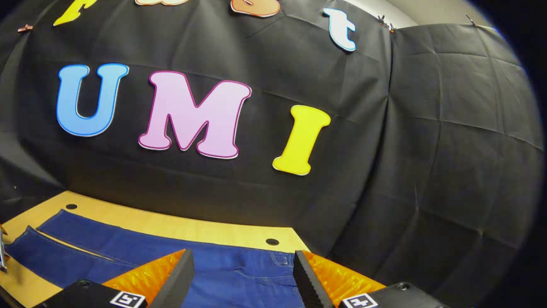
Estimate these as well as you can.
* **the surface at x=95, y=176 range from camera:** 22 inches.
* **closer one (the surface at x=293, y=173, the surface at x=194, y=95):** The surface at x=194, y=95.
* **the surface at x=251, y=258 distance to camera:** 22 inches.
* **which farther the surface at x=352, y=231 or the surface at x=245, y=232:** The surface at x=352, y=231.
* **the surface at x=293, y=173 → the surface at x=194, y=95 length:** 19 inches.
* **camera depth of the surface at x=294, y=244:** 30 inches.
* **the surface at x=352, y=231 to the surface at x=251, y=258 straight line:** 24 inches.
